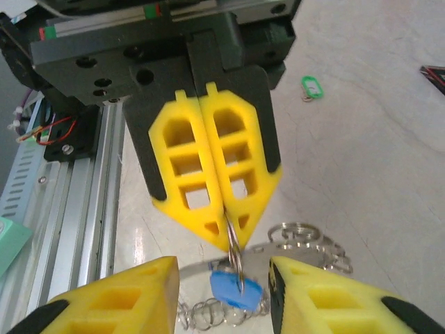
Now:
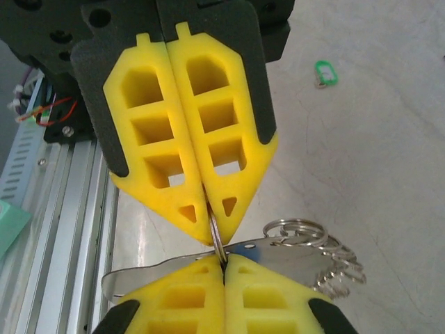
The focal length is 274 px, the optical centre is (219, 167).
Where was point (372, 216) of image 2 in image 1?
[361, 219]
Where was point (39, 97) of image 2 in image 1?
[38, 117]
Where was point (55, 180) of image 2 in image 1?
[55, 197]
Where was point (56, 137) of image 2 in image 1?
[56, 155]
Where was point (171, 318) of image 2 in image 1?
on the gripper
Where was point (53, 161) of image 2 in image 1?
[53, 178]
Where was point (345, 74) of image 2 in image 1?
[330, 88]
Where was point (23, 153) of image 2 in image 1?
[23, 172]
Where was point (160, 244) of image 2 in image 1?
[159, 255]
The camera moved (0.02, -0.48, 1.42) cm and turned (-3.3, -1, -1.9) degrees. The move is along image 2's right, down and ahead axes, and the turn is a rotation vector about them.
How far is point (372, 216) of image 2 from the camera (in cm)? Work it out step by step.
Match in image 1: (361, 219)
Lens distortion: small
With the camera's turn undone = (361, 219) rotated by (3.3, 1, 1.9) degrees = (364, 208)
Shift in x = 364 − 372 = -8 px, too small to triangulate
Estimated depth ≈ 26.6 cm
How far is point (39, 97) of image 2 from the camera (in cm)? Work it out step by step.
Match in image 1: (38, 117)
Lens distortion: small
With the camera's turn undone = (38, 117) rotated by (3.3, 1, 1.9) degrees = (45, 95)
Shift in x = 45 − 39 = 6 px, too small to triangulate
Estimated depth ≈ 40.9 cm
